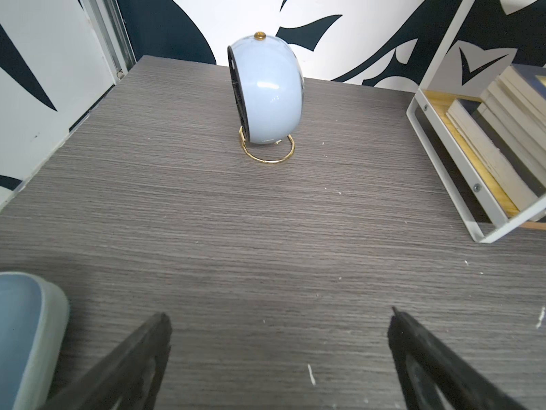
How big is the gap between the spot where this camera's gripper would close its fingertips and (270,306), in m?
0.070

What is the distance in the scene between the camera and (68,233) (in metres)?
0.181

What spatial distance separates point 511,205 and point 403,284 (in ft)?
0.376

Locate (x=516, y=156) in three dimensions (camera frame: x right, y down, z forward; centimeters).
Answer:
(22.0, -4.1, 19.9)

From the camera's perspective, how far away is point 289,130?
0.211 metres

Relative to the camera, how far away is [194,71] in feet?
1.138

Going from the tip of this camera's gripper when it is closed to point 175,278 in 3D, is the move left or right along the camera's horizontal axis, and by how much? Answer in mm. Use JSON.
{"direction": "left", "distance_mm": 71}

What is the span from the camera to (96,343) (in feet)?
0.466

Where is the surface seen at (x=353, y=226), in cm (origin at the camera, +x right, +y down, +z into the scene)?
(7.4, 1.8, 20.9)

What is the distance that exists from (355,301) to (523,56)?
51.2 cm

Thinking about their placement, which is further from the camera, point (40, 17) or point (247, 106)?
point (40, 17)

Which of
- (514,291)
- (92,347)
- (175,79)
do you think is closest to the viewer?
(92,347)

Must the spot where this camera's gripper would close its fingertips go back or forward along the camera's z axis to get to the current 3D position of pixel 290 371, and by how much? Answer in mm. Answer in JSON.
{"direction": "forward", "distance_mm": 47}

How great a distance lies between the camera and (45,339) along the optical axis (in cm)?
11.9

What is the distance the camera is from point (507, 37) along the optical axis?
348 millimetres

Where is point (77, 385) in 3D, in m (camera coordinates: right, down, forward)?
(-0.045, 0.039, 0.055)

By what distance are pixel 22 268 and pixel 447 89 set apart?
0.603 m

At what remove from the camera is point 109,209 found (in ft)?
0.643

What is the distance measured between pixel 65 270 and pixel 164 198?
80 mm

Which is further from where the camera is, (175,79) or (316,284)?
(175,79)

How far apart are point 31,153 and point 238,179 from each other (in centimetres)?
25.9

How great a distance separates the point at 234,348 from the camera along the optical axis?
147 millimetres

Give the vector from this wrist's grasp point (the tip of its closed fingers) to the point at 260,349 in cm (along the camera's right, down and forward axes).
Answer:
(-0.9, 3.7, 5.2)

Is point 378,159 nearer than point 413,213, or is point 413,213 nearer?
point 413,213

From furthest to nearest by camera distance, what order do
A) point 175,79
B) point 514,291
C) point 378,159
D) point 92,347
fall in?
point 175,79, point 378,159, point 514,291, point 92,347

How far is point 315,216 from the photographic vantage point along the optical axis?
21.1 cm

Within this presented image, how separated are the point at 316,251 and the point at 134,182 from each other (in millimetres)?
175
